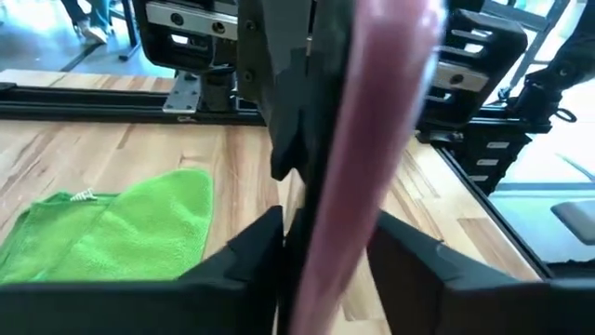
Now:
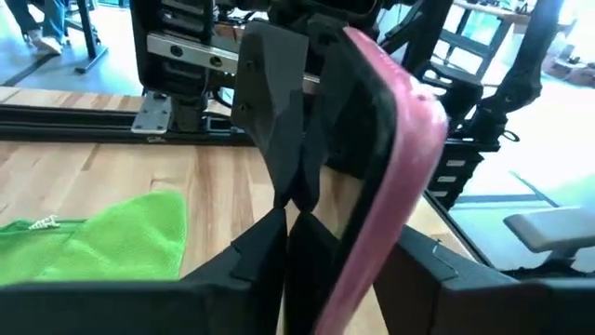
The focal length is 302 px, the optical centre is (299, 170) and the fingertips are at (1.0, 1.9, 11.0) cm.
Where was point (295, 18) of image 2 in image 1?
out of view
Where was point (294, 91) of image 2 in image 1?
[295, 50]
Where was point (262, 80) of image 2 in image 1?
[263, 42]
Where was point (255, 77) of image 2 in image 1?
[256, 40]
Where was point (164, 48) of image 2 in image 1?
[164, 17]
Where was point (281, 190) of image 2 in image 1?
[280, 153]
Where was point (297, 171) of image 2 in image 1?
[295, 135]
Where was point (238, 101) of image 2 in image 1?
[242, 69]
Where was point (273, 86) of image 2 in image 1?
[273, 46]
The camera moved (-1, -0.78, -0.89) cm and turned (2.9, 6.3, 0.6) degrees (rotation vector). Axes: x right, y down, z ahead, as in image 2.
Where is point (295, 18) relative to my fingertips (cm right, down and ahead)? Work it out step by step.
Same point in image 1: out of view, so can't triangulate
Depth: about 15.9 cm
Right of the camera = (x - centre x) * depth / focal length = (295 - 299) * 15.9 / 302 = -0.2 cm
Down from the camera = (y - centre y) * depth / focal length = (18 - 170) * 15.9 / 302 = -8.0 cm
Offset = (right, down, depth) - fingertips = (-0.2, -8.0, 15.9) - (1.0, 1.9, 11.0) = (-1.2, -9.9, 4.9) cm
Between the fingers? no
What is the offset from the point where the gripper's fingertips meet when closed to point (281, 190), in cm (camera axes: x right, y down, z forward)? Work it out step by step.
Same point in image 1: (280, 153)
Lens distortion: small
Corrected for the turn = (280, 153) rotated by (-2.9, -6.3, -0.6) degrees = (246, 169)
Parallax in x = 246 - 281 = -35 px
Pixels from centre = 246 - 299 = -53 px
Depth = (focal length * move right - pixels from centre * move ahead) / parallax = (302 * (-1) - (-53) * (-0.89)) / (-35) = (-302 - 47.17) / (-35) = -349.17 / (-35) = 10.0 cm
Right of the camera = (x - centre x) * depth / focal length = (281 - 299) * 10.0 / 302 = -0.6 cm
Down from the camera = (y - centre y) * depth / focal length = (190 - 170) * 10.0 / 302 = 0.7 cm
Offset = (right, down, depth) - fingertips = (-0.6, 0.7, 10.0) - (1.0, 1.9, 11.0) = (-1.6, -1.2, -1.0) cm
Between the fingers? maybe
